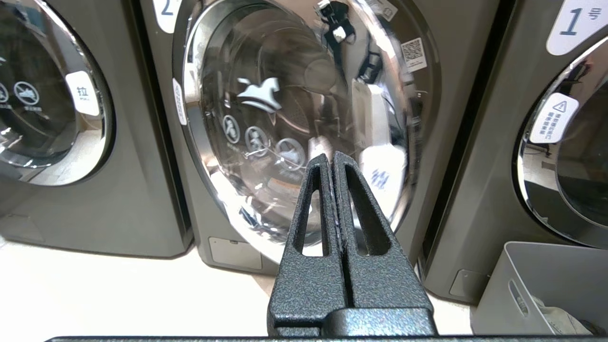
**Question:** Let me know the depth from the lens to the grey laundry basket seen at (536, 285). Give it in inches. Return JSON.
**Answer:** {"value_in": 31.7}

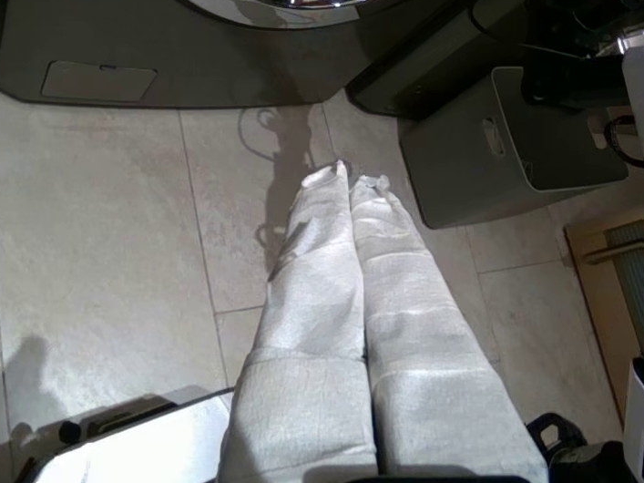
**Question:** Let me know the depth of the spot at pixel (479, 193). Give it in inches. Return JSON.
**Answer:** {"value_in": 48.6}

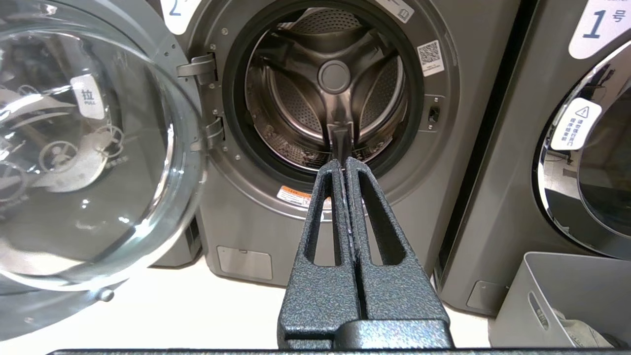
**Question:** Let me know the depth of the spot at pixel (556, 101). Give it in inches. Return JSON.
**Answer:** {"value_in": 23.9}

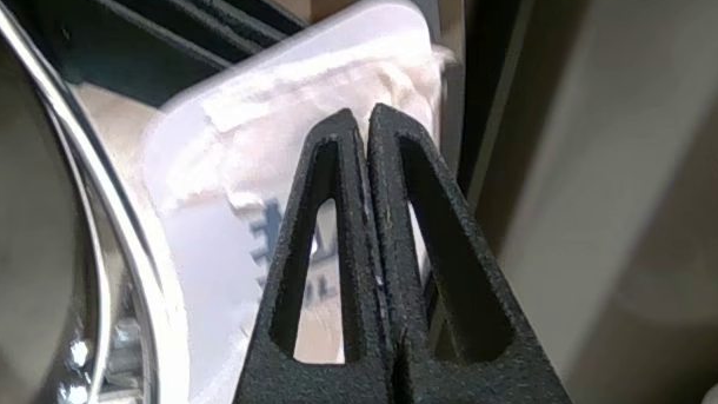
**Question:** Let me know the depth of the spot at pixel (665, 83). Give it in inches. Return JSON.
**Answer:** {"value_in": 13.2}

